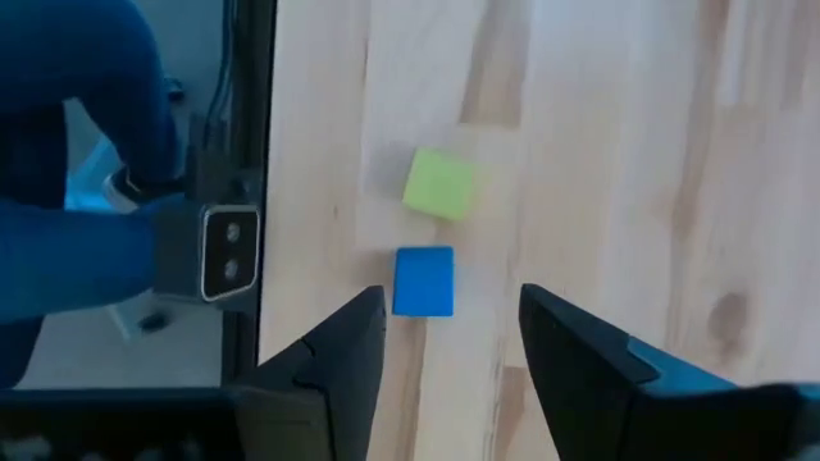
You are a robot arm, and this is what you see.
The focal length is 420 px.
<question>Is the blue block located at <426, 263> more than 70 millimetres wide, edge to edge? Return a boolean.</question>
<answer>False</answer>
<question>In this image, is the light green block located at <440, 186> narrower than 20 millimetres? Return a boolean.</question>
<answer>False</answer>
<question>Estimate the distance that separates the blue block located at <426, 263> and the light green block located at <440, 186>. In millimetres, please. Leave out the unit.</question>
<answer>40</answer>
